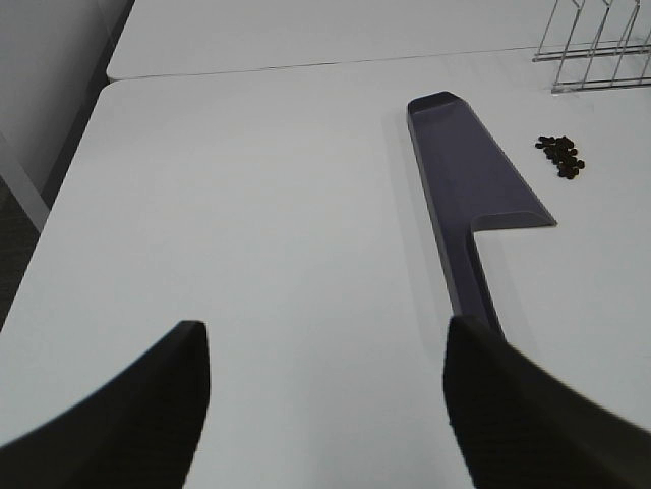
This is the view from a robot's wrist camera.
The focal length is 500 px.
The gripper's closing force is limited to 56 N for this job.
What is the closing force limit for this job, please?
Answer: 56 N
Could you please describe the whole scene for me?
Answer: A white tabletop fills most of the view, with a dark, flat scoop-like tool lying on its right side. A small cluster of dark, bean-like pieces sits beside the tool, and part of a wire rack shows in the top right corner. Two dark gripper fingers reach in from the bottom edge.
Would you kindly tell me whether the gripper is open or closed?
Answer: The gripper is open, with a wide gap between its two fingers.
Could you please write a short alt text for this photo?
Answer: A robot gripper's view of a white table with a dark scoop-like tool and a small cluster of dark pieces.
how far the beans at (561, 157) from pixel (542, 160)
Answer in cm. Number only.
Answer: 1.9
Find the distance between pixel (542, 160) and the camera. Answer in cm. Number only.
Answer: 50.8
